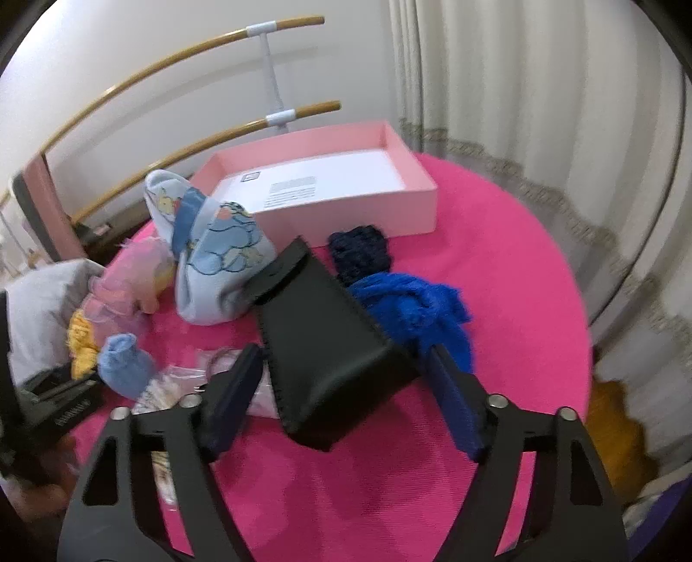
[request] Tell me the distance between the camera and the surface at <306, 304>. Measure in centimetres. Answer in a sentence.
[reply] From where the picture was taken, the surface at <306, 304> is about 13.0 cm away.
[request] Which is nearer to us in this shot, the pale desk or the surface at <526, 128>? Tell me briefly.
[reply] I can't find the pale desk in this picture.
[request] Is the separation between the surface at <284, 349> and the camera under 20 cm?
[reply] yes
